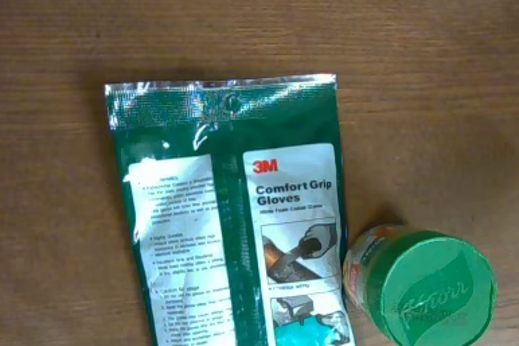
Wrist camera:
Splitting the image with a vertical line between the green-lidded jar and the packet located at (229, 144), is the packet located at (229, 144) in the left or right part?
left
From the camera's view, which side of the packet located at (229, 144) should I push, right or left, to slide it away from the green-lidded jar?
right
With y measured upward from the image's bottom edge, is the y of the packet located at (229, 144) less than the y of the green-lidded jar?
no
